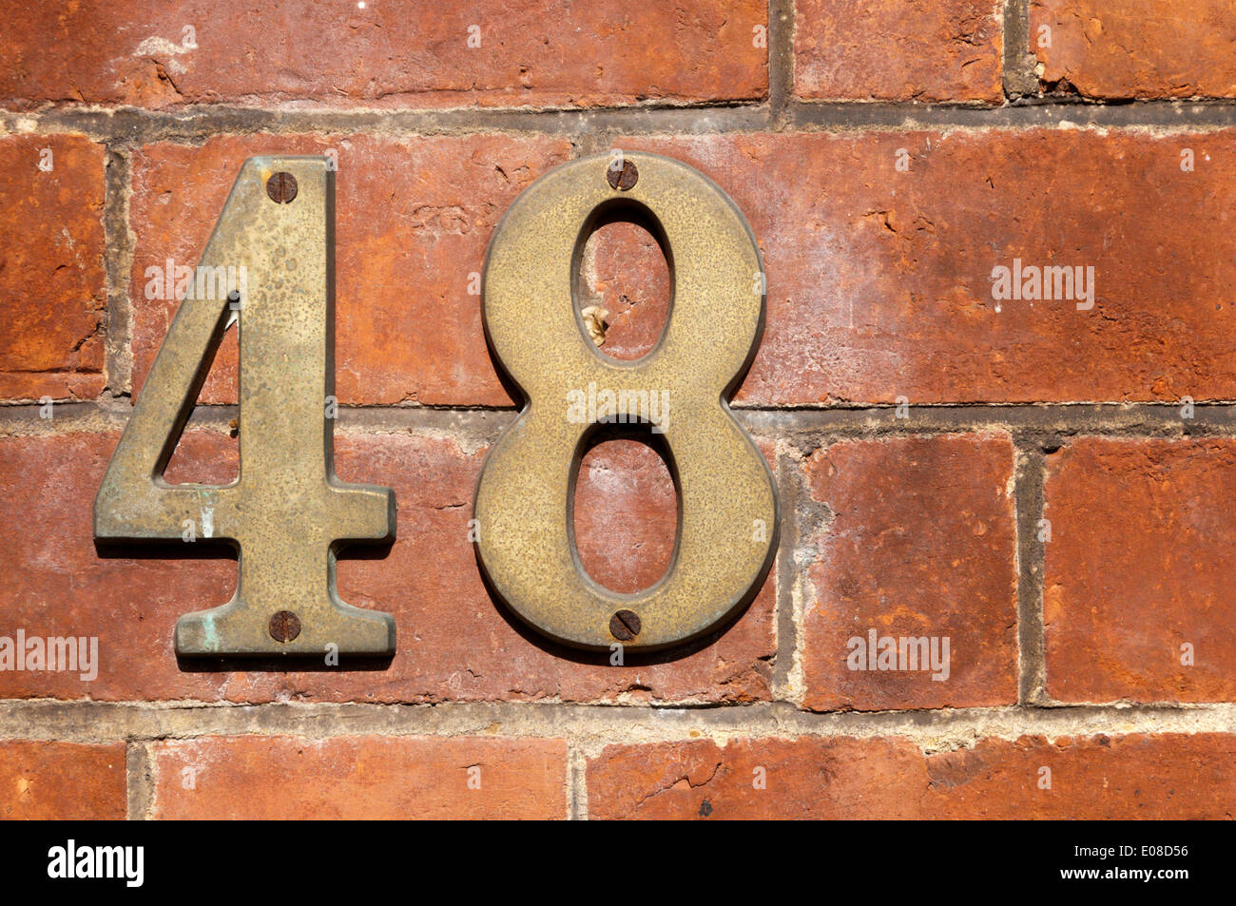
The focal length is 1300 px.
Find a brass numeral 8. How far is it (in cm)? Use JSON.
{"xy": [619, 396], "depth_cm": 31.7}
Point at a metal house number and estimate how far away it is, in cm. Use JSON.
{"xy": [519, 465], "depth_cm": 31.8}
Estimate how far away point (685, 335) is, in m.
0.32
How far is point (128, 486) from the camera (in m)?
0.32
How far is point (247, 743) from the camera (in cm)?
32.3
